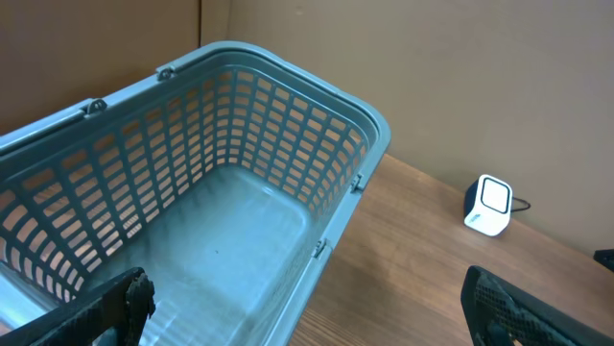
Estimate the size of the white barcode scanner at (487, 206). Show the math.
Real size ~ 13.9 cm
Edge pixels: (477, 229), (499, 179)
Size in the image = sqrt((499 - 477)**2 + (229 - 179)**2) = 55 px
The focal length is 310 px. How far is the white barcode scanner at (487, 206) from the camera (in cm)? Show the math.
Depth = focal length * real size / size in the image = 310 * 13.9 / 55 = 78.3 cm
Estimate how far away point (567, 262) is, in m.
0.774
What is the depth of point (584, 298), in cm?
71.0
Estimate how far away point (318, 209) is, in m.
0.584
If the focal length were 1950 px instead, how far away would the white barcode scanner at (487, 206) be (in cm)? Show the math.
Depth = focal length * real size / size in the image = 1950 * 13.9 / 55 = 492.8 cm
